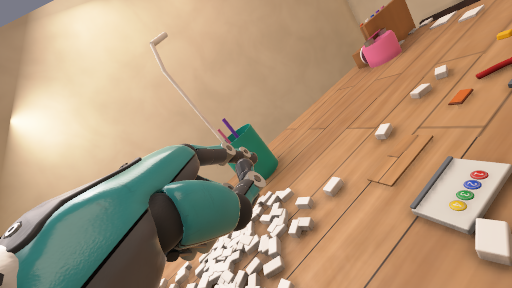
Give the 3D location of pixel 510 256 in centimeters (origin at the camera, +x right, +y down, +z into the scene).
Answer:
(29.7, 13.1, 22.4)

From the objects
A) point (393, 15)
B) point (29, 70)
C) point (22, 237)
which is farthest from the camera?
point (29, 70)

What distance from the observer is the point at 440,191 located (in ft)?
1.09

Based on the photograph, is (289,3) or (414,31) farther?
(289,3)

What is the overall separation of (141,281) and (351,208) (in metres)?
0.47

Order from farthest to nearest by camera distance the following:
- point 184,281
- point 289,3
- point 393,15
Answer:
point 289,3, point 393,15, point 184,281

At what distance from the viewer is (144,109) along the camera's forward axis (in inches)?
67.57

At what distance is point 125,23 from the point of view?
5.335 feet

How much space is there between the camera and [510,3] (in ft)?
2.33

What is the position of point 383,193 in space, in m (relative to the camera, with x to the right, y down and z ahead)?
(0.275, 0.107, 0.413)

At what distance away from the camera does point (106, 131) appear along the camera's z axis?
1632 mm

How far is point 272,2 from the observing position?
6.745 ft

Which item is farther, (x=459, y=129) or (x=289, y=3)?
(x=289, y=3)

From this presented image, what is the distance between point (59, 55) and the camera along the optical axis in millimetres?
1495

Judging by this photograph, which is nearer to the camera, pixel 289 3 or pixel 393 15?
pixel 393 15

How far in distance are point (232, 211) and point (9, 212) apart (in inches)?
93.77

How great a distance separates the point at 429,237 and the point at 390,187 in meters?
0.12

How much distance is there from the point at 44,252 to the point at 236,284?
0.51 m

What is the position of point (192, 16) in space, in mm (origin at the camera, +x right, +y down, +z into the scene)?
(-596, -1197, 1799)

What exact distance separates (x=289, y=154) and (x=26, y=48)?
82.29 inches

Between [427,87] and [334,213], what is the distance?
1.636 feet

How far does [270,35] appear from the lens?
2.07 m

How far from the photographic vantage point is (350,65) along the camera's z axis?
8.101 feet
